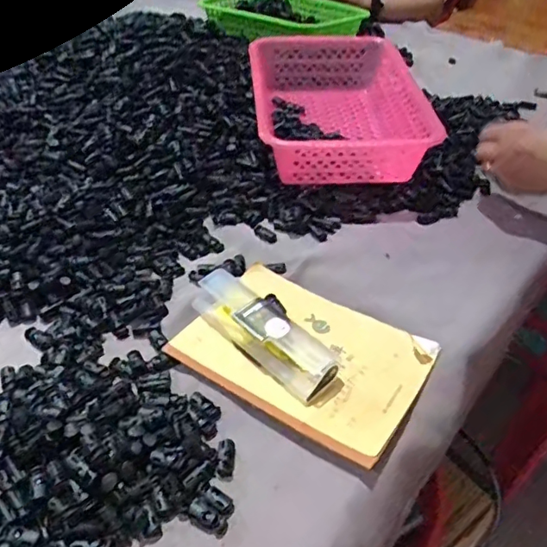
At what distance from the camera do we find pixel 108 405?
16.98 inches

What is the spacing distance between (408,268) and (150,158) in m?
0.335

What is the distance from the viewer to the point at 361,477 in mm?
408

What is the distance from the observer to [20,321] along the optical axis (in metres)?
0.521

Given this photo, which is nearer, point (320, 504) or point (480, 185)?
point (320, 504)

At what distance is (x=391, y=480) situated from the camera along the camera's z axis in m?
0.415

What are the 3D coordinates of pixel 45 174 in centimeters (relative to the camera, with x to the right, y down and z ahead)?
(-27.4, -11.9, 64.5)

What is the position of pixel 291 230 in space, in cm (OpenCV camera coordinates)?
(2.0, -4.9, 61.2)

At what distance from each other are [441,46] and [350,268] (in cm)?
66.8

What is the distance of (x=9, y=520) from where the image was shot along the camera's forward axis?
0.362 m

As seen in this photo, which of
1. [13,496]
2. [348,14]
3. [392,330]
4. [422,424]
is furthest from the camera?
[348,14]

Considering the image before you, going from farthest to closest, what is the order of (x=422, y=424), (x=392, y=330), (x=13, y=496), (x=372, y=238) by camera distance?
(x=372, y=238) > (x=392, y=330) > (x=422, y=424) > (x=13, y=496)

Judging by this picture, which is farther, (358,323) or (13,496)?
(358,323)

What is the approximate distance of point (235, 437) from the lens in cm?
43.2

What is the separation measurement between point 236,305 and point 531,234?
426 mm

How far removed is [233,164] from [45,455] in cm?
40.1

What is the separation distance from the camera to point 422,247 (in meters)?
0.593

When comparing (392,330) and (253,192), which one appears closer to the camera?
(392,330)

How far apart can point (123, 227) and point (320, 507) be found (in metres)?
0.374

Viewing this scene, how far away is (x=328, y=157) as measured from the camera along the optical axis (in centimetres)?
62.1

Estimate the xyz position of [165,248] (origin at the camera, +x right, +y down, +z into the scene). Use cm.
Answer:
(-12.3, -2.9, 61.1)

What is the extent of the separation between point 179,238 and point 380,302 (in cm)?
23.9

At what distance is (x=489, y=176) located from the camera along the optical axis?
2.189 ft
